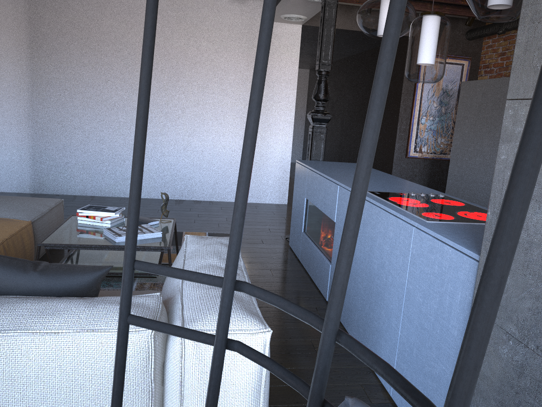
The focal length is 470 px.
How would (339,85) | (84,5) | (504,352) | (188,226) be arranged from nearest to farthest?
(504,352) → (188,226) → (84,5) → (339,85)

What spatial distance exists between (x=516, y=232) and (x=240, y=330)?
1.16m

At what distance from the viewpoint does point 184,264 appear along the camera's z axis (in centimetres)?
189

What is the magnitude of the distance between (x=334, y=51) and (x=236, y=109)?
3.12 m

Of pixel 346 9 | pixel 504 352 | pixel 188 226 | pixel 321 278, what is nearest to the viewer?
pixel 504 352

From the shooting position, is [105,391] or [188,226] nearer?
[105,391]

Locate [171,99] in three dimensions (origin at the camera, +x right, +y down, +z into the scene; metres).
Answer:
(-1.30, -1.40, 6.14)

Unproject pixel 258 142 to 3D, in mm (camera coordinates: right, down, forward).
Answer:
(-177, -871, 6423)

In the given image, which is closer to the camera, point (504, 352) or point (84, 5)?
point (504, 352)

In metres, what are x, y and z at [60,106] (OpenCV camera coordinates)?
(-2.67, -1.27, 5.95)

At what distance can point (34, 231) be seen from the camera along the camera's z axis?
3494mm

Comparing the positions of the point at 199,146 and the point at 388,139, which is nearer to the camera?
the point at 199,146

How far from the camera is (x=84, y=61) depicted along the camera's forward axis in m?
5.88

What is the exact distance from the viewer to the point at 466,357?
24 centimetres

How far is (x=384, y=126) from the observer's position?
7.17m

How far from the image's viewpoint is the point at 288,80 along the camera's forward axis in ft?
20.7

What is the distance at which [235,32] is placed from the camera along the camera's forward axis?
240 inches

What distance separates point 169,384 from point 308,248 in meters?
2.49

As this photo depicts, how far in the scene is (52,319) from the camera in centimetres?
130

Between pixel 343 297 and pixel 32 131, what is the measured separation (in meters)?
6.48

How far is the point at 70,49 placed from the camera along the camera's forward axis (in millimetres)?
5833

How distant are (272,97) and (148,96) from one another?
19.7 ft

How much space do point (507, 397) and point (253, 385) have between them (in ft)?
2.43
